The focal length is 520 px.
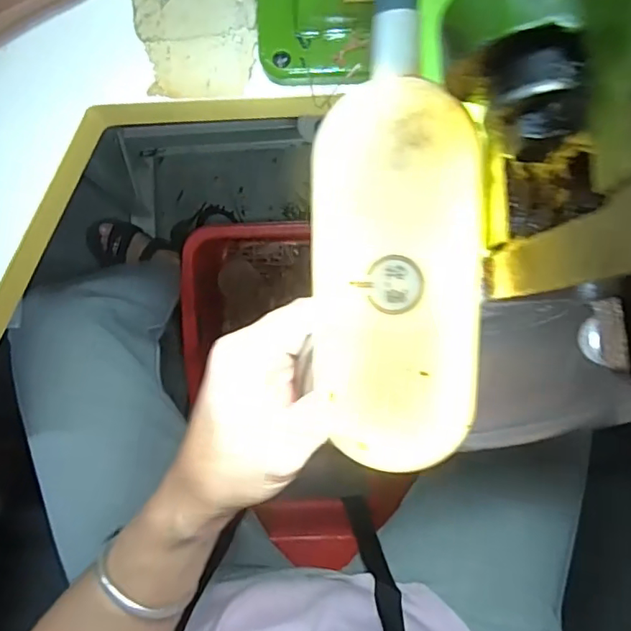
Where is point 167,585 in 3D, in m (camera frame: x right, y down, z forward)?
(-0.080, 0.141, 0.286)

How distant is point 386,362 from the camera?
0.111 m

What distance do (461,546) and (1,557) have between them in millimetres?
811

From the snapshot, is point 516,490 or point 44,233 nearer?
point 44,233

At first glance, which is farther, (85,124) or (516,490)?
(516,490)

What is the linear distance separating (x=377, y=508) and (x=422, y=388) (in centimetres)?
52.7

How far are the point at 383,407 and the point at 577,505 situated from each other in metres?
0.536

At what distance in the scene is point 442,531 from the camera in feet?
1.705

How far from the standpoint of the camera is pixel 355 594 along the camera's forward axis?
450mm

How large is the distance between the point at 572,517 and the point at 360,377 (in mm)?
537

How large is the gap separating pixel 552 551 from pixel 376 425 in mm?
509

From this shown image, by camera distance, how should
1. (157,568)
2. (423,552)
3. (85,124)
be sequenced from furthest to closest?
(423,552) > (85,124) > (157,568)

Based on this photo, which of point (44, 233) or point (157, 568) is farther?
point (44, 233)

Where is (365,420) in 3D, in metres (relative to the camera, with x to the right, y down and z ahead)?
(0.010, 0.022, 0.114)

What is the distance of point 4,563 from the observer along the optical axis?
0.911 meters

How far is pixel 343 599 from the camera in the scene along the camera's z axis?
441 mm

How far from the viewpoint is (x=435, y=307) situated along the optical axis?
0.350 feet

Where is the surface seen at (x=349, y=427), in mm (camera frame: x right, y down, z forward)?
(7, 23, 115)

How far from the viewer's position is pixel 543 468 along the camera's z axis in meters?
0.560

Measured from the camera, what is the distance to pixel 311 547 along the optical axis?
590 mm

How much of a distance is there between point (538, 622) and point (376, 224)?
0.516 meters

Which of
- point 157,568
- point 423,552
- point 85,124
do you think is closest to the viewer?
point 157,568

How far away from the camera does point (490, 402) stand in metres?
0.259
